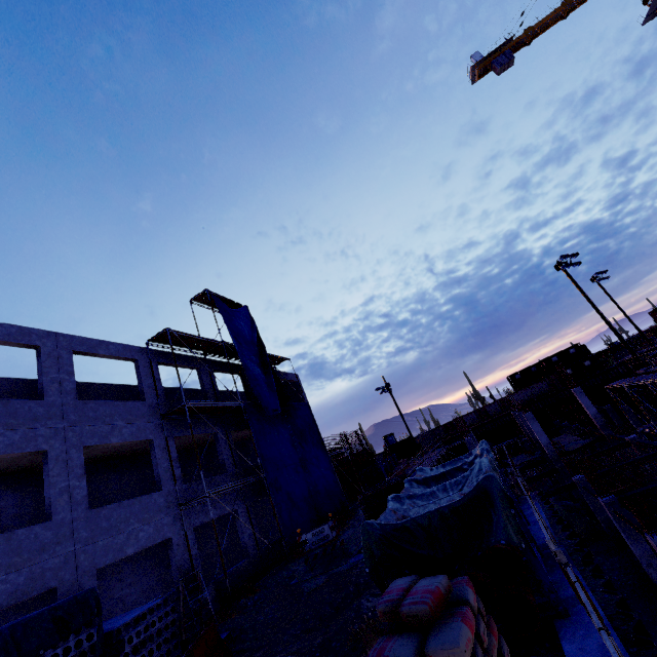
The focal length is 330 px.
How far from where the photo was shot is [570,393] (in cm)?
4906

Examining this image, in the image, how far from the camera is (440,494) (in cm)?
662

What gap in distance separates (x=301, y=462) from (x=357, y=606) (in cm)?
1419

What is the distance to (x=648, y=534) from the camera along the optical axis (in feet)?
37.0

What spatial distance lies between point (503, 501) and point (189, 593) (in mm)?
12377

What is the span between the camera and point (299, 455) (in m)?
20.7

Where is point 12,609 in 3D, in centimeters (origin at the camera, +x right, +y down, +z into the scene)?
(-1082, 962, 1126)

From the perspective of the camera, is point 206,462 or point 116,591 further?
point 206,462

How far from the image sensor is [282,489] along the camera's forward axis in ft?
57.9

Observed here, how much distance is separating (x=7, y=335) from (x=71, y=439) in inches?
171

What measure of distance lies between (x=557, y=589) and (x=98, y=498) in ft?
58.5

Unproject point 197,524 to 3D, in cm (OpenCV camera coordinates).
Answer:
(-570, 851, 1430)

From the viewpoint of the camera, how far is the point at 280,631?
311 inches

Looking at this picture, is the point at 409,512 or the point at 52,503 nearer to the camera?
the point at 409,512

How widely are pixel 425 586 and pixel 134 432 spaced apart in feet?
46.0

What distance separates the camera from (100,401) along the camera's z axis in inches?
524

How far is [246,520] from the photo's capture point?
1673 centimetres

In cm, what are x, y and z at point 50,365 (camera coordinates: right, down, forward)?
(-1047, 141, 1239)

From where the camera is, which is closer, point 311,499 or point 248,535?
point 248,535

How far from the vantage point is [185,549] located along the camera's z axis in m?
13.2

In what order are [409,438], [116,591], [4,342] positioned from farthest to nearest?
[409,438] > [116,591] > [4,342]

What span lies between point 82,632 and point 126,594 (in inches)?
417

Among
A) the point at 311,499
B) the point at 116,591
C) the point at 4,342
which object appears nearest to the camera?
the point at 4,342
